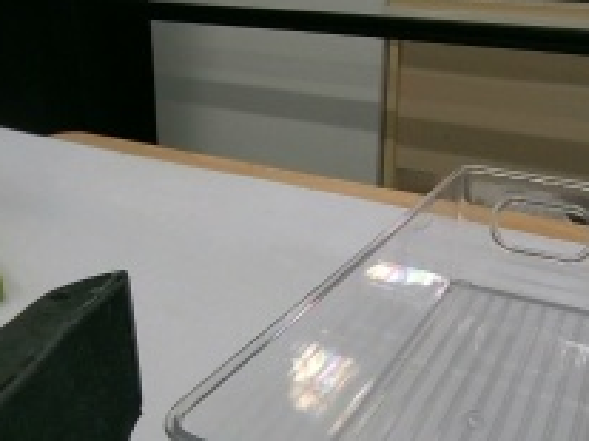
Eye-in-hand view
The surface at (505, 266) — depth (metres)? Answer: Roughly 0.342 metres.
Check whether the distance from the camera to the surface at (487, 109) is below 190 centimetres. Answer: Yes.
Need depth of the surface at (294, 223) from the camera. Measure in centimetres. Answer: Roughly 46.3 centimetres.
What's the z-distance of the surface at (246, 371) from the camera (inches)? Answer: Roughly 6.7 inches.
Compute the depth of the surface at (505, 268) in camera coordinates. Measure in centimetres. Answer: Roughly 34.3 centimetres.
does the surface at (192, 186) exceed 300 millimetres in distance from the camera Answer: Yes.
